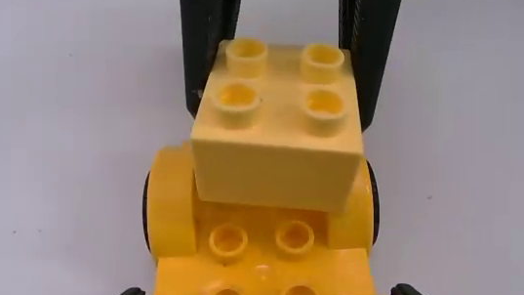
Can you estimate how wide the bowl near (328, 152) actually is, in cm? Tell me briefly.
I'd need a view that shows the bowl, and this one doesn't.
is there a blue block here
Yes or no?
no
